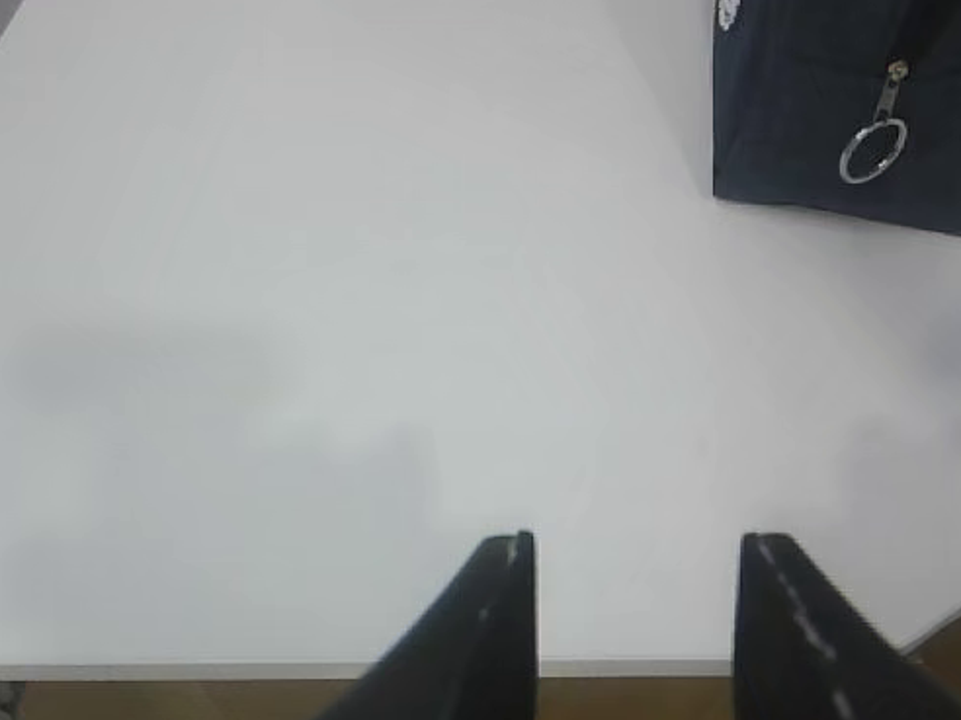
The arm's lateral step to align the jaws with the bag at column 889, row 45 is 0.070 m right.
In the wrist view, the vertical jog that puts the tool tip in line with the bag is 0.059 m up.
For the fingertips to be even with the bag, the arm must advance 0.178 m.
